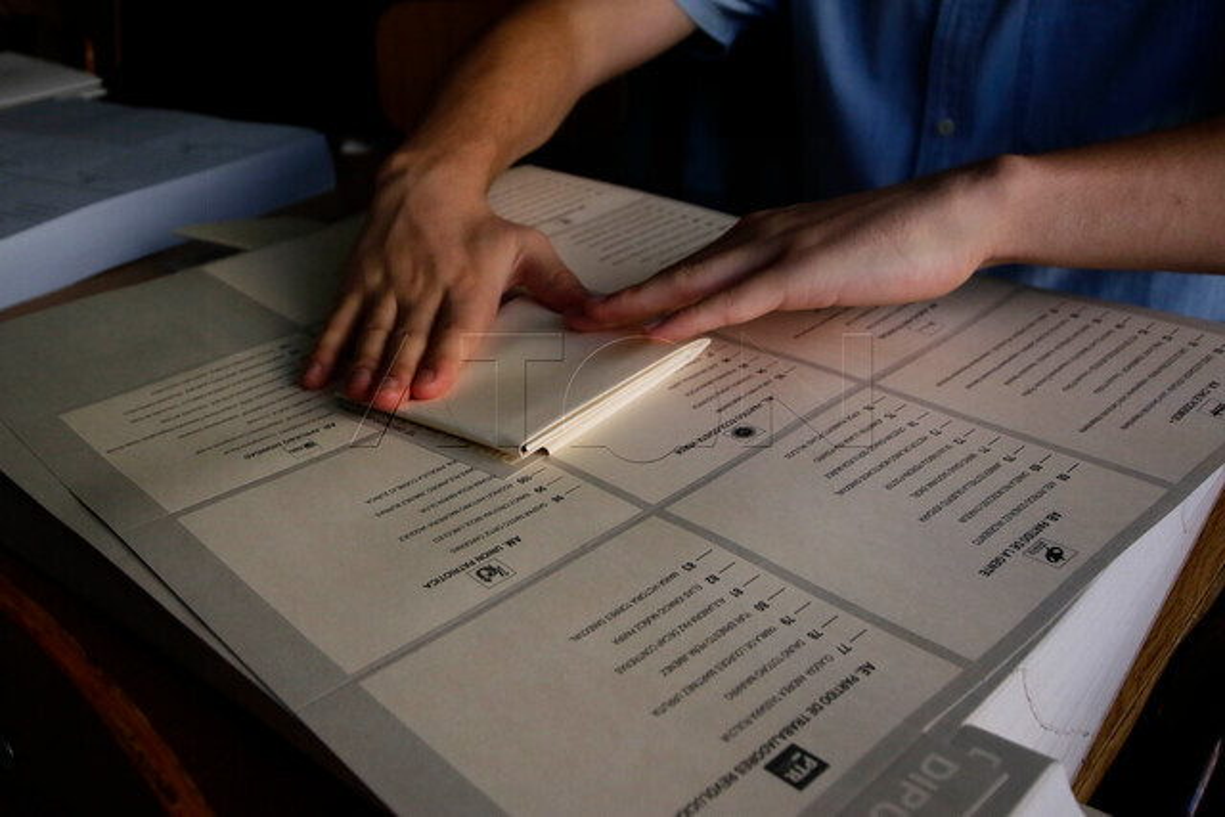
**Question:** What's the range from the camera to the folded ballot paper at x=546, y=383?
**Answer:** Approx. 0.715 metres.

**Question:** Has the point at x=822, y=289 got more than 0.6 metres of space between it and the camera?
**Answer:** Yes.

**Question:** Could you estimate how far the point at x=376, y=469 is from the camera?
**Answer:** Approx. 0.673 metres.

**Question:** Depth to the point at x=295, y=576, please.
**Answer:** Approx. 0.615 metres.

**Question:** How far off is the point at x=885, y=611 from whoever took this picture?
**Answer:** Approx. 0.590 metres.

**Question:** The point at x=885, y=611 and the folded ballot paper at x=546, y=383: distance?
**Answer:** Approx. 0.197 metres.

